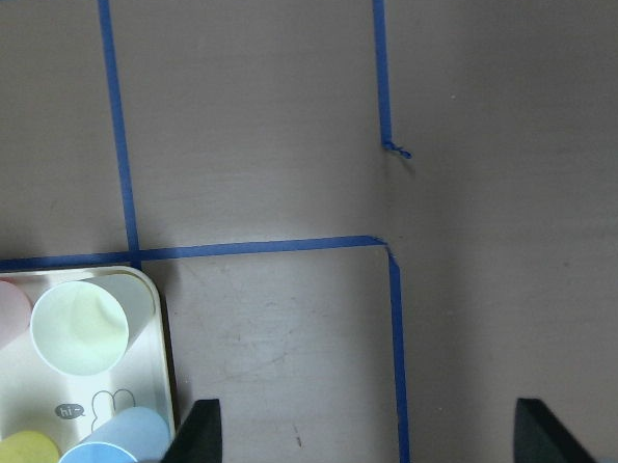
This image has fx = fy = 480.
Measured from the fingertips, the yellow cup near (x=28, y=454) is 16.4 in away.
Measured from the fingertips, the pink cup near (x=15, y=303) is 14.7 in away.
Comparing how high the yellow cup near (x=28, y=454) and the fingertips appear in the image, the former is lower.
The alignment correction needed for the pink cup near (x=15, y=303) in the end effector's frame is 11.1 in left and 1.0 in down.
